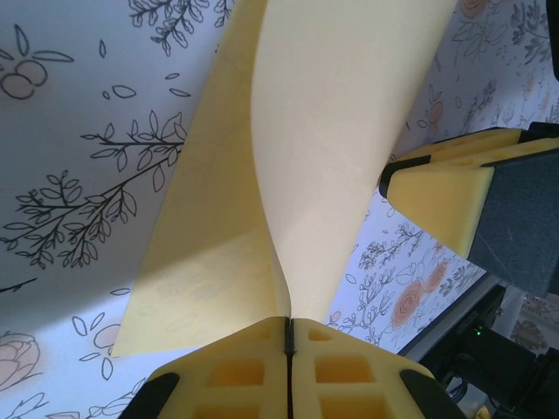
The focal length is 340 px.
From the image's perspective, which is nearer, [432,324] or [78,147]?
[78,147]

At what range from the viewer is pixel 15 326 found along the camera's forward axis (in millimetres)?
83

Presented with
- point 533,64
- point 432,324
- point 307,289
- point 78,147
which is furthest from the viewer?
point 432,324

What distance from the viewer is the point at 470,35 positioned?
17.5 cm

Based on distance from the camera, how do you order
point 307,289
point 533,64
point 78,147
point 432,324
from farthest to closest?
point 432,324, point 533,64, point 307,289, point 78,147

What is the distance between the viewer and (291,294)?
14.4 cm

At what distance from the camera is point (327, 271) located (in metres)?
0.157

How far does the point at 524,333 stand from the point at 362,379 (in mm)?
702

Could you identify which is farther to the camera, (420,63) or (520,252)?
(420,63)

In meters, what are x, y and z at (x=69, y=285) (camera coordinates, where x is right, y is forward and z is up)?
(-0.056, 0.088, -0.020)

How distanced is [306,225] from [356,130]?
1.68 inches

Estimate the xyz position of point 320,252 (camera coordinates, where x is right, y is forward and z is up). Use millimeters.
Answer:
(16, 146, -18)

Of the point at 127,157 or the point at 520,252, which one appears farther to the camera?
the point at 520,252

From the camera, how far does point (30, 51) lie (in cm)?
6.7

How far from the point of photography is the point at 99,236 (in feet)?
0.291

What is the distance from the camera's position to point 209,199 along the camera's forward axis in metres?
0.105

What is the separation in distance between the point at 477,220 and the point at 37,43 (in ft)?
0.451

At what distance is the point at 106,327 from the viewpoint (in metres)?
0.099

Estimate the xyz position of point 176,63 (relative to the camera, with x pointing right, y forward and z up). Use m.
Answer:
(-0.027, 0.086, 0.037)

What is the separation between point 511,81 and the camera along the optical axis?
0.758 ft

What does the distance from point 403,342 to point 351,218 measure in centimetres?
17.2

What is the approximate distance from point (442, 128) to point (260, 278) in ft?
0.444

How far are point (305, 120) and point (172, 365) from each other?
0.275ft
